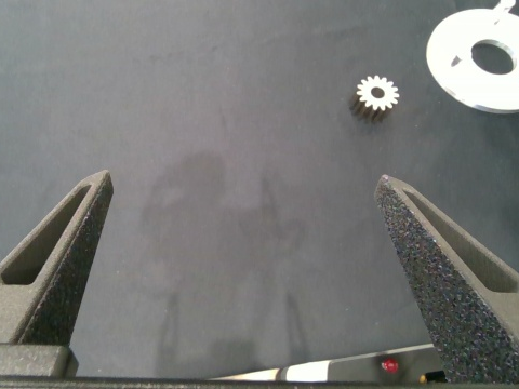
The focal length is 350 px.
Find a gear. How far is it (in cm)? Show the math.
Pixel: (374, 98)
Edges: (367, 118), (384, 77)
Size in pixels = √((384 - 367)² + (118 - 77)²) = 44 px
True size ≈ 4.6 cm
Depth = focal length × true size / size in pixels = 350 × 4.6 / 44 = 36.6 cm
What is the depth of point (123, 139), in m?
0.377
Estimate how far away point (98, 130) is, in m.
0.382
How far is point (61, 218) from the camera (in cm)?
9.6
